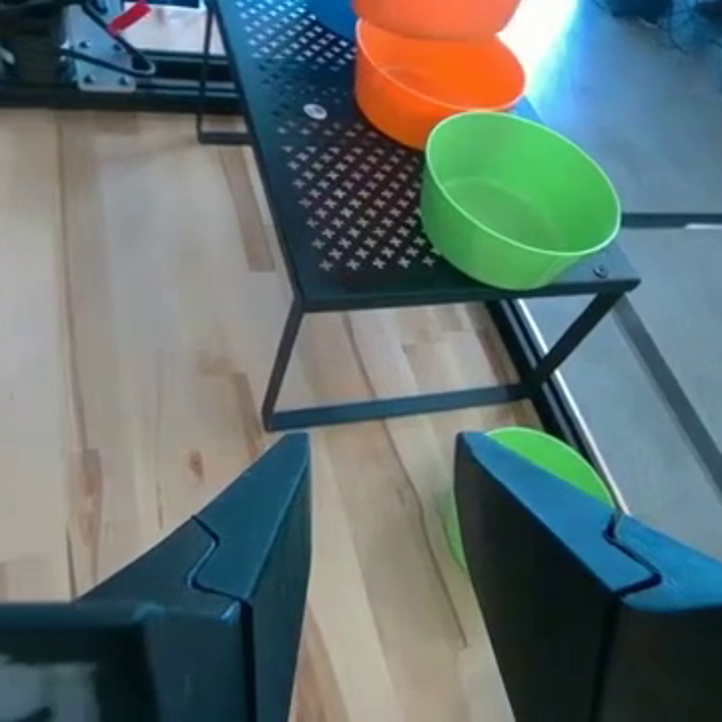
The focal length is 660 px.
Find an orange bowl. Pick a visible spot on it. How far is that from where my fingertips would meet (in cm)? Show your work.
Where the fingertips would meet: pixel (399, 467), depth ≈ 10.9 cm
Orange bowl: pixel (426, 63), depth ≈ 46.4 cm
Ahead = object depth - fingertip depth = 46.4 - 10.9 = 35.5 cm
Right of the fingertips ≈ 5.4 cm
Down from the fingertips ≈ -22.8 cm
Straight-line distance = √(ahead² + right² + down²) = √(35.5² + 5.4² + (-22.8)²) = 42.5 cm
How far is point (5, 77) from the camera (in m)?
0.57
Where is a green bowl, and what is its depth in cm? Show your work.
Location: (520, 201)
Edges: (422, 194), (619, 211)
Size in the image = √((619 - 422)² + (211 - 194)²) = 198 px
Real size ≈ 11.5 cm
Depth = focal length · real size / size in the image = 660 · 11.5 / 198 = 38.3 cm
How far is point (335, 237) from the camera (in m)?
0.37
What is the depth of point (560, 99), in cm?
258.1
